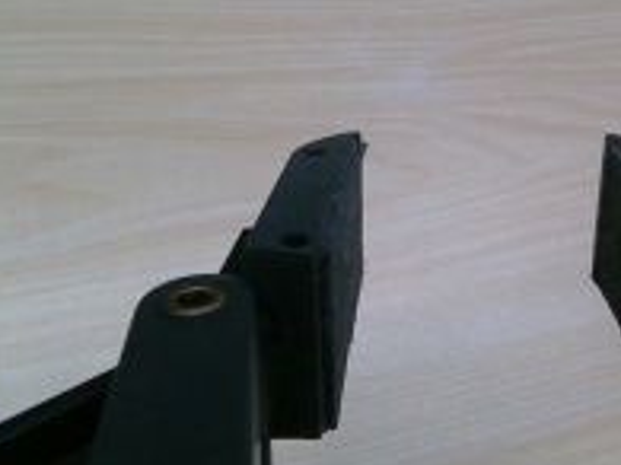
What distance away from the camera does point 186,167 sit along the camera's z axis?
23.7 centimetres

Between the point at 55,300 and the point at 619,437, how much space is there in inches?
6.48

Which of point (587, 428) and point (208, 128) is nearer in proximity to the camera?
point (587, 428)

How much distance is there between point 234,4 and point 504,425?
0.641ft

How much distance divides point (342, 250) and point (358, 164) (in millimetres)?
24

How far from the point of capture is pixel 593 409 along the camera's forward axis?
19.8cm

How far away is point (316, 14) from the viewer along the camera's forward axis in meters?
0.290

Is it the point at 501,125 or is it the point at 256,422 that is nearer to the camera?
the point at 256,422

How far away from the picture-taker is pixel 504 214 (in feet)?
0.781

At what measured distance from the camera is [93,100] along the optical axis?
0.250 meters

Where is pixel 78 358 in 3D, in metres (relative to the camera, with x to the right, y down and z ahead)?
(-0.059, 0.033, 0.197)

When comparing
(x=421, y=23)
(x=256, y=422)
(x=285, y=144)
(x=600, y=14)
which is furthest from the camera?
(x=600, y=14)

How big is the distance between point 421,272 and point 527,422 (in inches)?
2.22

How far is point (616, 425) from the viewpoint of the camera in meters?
0.196

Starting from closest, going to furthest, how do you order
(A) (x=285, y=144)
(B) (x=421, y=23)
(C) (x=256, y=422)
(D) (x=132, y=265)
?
(C) (x=256, y=422), (D) (x=132, y=265), (A) (x=285, y=144), (B) (x=421, y=23)

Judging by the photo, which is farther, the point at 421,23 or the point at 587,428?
the point at 421,23

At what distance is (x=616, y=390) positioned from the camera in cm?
20.2

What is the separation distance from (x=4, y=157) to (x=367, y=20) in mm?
148

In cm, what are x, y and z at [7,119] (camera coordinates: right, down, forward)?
(-9.5, -3.7, 24.1)

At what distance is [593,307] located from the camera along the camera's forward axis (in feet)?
0.717

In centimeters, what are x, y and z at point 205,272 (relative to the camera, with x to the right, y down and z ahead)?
(-3.0, 1.2, 21.5)

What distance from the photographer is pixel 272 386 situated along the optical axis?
0.282 feet
